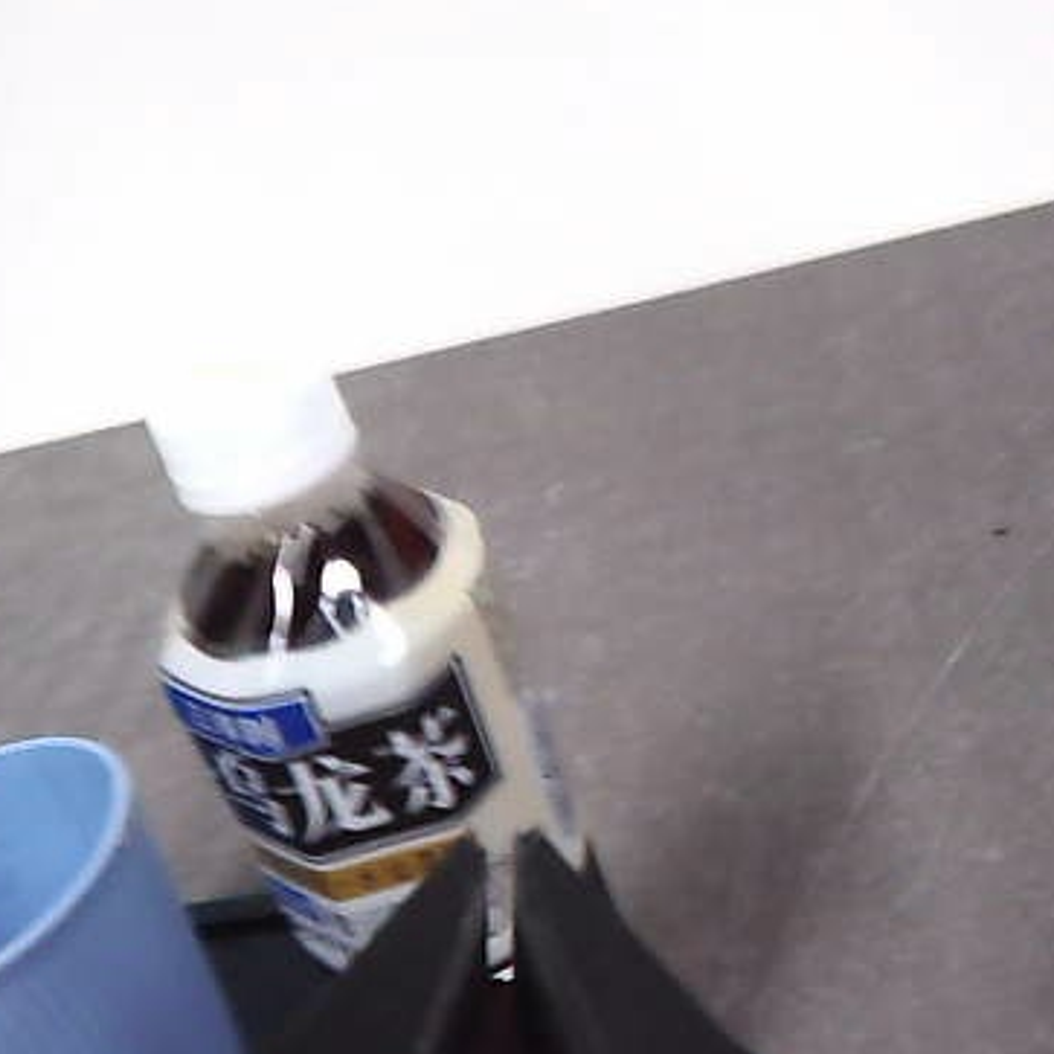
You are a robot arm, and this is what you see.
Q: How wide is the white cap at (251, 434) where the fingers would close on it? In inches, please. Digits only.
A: 1.2
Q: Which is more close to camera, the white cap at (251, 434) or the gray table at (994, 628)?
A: white cap
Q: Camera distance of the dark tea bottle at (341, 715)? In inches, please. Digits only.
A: 8.2
